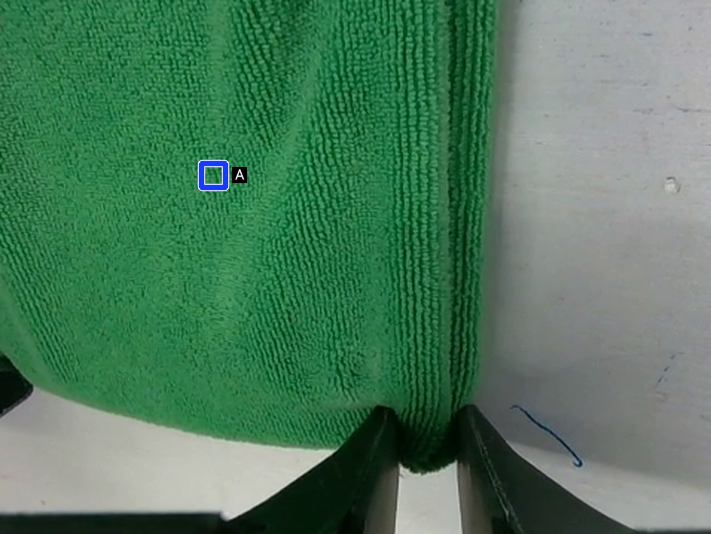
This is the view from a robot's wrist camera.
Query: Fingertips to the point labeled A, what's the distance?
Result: 0.077m
